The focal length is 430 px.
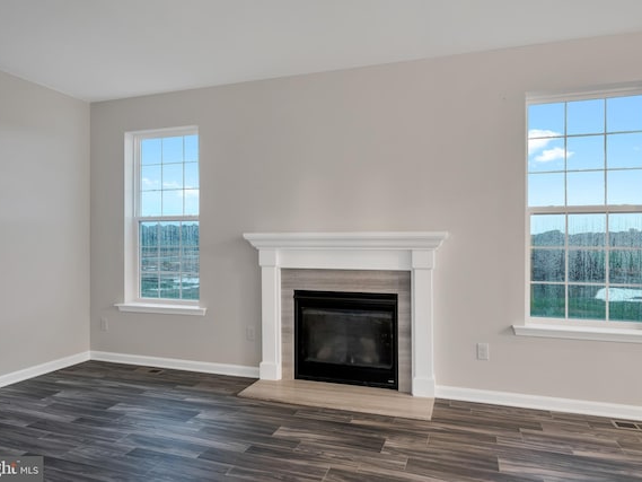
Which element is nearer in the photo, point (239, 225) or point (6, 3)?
point (6, 3)

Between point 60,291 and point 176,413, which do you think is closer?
point 176,413

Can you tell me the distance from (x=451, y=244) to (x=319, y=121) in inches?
58.8

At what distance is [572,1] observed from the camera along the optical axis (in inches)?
98.9

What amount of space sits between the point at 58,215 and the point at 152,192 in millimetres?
877

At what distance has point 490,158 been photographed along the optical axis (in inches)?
125

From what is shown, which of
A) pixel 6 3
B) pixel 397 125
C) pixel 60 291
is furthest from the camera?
pixel 60 291

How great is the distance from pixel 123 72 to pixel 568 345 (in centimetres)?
411

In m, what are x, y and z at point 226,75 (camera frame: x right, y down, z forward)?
(-0.82, -1.43, 3.69)

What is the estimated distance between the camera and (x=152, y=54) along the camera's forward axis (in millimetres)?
3279

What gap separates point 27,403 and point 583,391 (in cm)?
407

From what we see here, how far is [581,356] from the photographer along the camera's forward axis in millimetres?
2998

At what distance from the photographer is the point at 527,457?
2373 mm

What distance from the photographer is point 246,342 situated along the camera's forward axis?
12.7 ft

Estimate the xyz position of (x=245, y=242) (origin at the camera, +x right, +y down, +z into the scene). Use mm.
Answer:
(-679, 10, 3848)

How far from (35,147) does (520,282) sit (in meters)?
4.29

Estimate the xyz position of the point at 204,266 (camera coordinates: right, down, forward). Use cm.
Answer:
(-109, 24, 401)

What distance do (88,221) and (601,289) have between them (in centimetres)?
468

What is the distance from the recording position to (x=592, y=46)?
2.96m

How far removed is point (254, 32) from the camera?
2.93m

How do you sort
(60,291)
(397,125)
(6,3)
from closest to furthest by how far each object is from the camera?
1. (6,3)
2. (397,125)
3. (60,291)

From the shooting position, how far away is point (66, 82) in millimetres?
3891

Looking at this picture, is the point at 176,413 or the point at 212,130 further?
the point at 212,130
